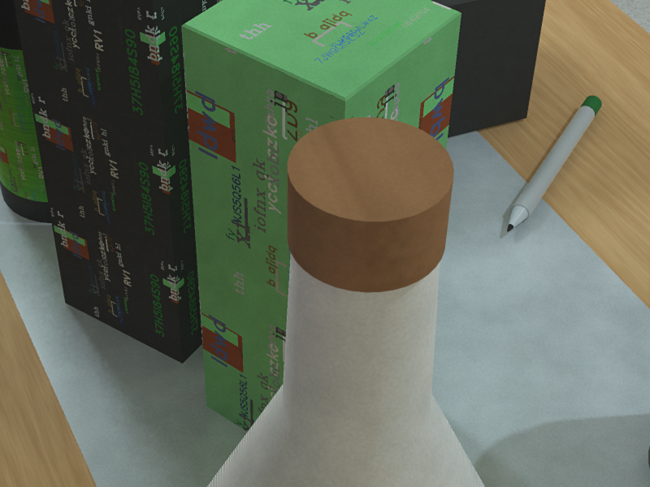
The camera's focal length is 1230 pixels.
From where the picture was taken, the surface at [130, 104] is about 49 centimeters away.
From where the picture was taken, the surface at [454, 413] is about 57 centimeters away.
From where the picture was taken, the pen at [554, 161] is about 69 centimeters away.
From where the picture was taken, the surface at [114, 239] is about 56 centimeters away.
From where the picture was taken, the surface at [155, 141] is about 50 centimeters away.
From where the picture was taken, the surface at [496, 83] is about 71 centimeters away.
